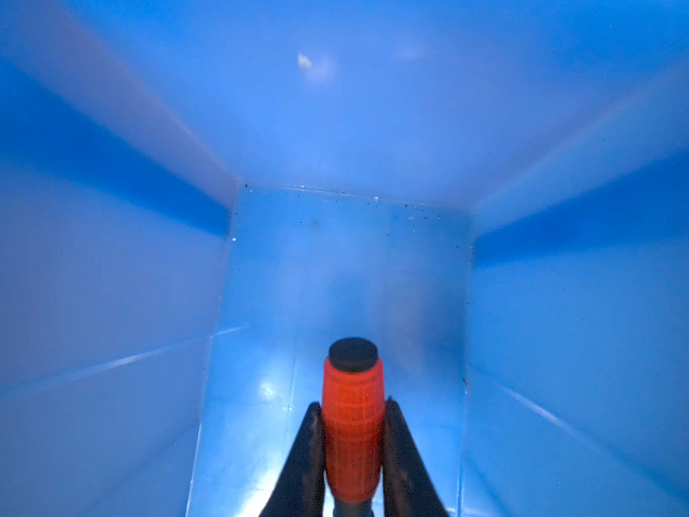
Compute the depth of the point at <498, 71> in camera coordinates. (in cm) 6 centimeters
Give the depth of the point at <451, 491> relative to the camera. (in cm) 14 centimeters
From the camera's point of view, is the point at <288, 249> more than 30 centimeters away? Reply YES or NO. NO
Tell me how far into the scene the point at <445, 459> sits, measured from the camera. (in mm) 141 millimeters
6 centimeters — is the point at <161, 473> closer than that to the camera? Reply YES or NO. NO
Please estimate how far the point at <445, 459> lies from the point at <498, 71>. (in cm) 15 centimeters
